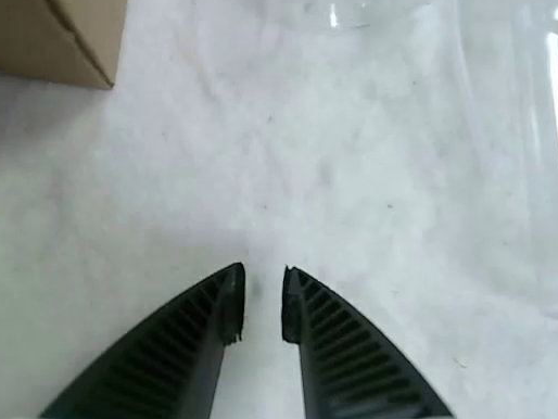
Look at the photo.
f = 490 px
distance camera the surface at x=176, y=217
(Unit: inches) 7.3 inches
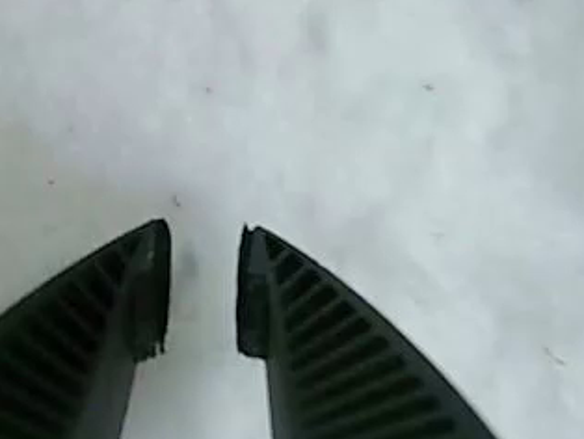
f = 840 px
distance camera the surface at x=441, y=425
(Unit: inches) 4.0 inches
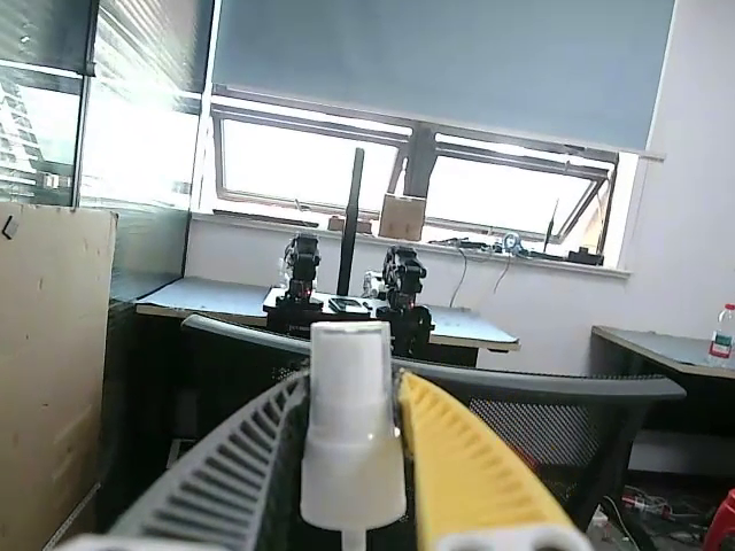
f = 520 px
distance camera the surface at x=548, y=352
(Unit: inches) 88.1 inches
